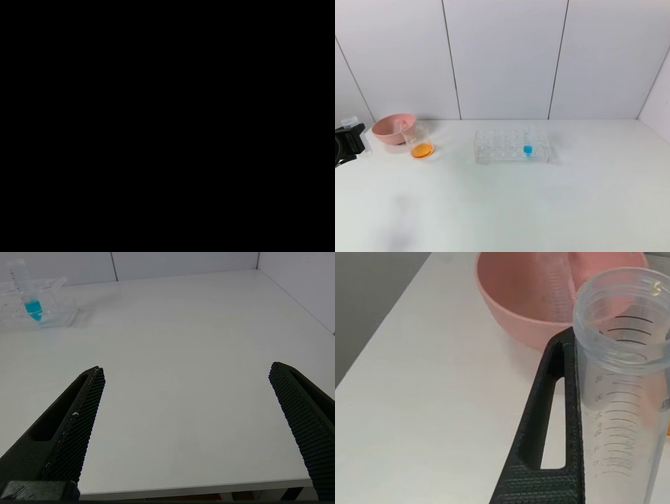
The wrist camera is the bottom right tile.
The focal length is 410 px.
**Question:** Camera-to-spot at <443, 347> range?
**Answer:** Approximately 41.9 cm.

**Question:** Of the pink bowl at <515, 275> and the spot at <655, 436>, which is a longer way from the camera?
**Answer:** That's the pink bowl at <515, 275>.

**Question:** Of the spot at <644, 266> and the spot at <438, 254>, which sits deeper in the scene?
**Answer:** That's the spot at <438, 254>.

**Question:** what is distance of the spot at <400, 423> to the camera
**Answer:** It's about 37.4 cm away.

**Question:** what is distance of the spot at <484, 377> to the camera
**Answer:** Roughly 39.1 cm.

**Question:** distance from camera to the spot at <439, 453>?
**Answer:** Close to 35.0 cm.

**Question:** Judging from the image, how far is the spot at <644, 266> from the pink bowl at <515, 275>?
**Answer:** Roughly 13.0 cm in a straight line.

